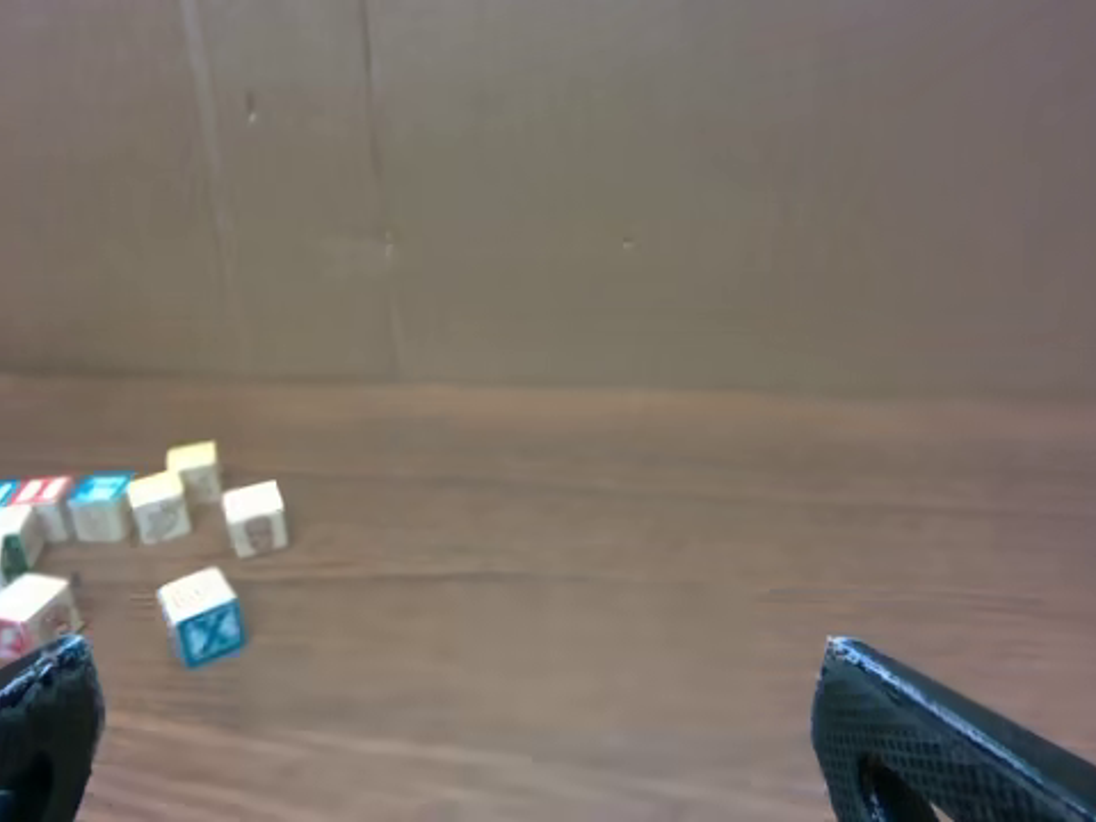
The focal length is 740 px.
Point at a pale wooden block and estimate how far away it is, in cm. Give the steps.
Location: (156, 492)
Endpoints: (151, 475), (167, 539)
Size in the image = sqrt((167 - 151)^2 + (539 - 475)^2) = 66 px
True size ≈ 4.1 cm
Depth = focal length * true size / size in the image = 740 * 4.1 / 66 = 46.0 cm
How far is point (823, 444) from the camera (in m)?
0.522
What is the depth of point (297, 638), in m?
0.370
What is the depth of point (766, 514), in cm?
44.7
